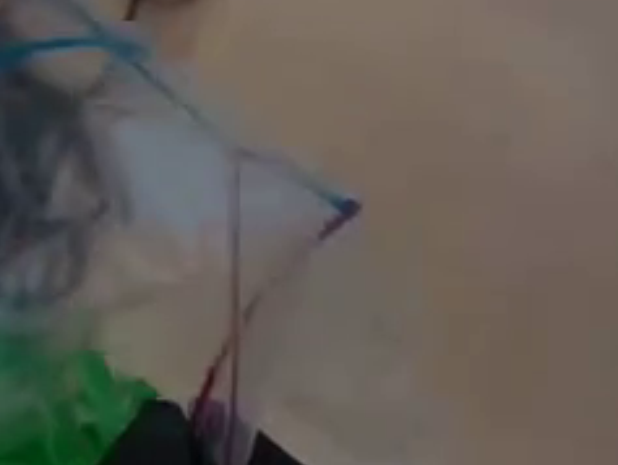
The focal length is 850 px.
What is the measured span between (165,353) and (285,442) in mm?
48

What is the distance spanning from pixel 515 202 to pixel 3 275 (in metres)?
0.170

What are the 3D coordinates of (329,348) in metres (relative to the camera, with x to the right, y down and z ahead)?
(0.005, 0.034, 0.252)

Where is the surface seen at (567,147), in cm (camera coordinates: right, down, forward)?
(6.2, -2.1, 23.1)

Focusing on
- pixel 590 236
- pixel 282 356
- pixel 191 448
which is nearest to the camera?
pixel 191 448

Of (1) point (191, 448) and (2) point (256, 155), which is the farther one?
(2) point (256, 155)

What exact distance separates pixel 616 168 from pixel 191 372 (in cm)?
13.2

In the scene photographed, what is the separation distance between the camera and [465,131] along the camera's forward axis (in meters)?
0.238

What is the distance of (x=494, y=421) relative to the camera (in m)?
0.238

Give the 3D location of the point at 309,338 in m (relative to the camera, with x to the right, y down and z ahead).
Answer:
(-0.001, 0.031, 0.254)

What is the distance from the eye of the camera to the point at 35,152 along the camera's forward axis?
0.282 m

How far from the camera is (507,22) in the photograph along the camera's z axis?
0.234 metres

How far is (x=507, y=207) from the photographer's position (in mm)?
235

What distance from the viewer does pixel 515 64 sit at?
234mm

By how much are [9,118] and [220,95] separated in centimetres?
8.0

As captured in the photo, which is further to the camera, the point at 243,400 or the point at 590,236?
the point at 243,400

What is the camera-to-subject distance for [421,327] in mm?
243

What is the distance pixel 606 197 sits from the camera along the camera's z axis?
8.99 inches

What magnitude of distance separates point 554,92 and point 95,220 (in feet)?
0.462

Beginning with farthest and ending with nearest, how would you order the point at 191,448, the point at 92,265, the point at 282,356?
the point at 92,265
the point at 282,356
the point at 191,448

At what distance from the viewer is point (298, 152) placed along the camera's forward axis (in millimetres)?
253

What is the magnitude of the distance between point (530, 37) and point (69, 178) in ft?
0.475

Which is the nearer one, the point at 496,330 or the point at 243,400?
the point at 496,330
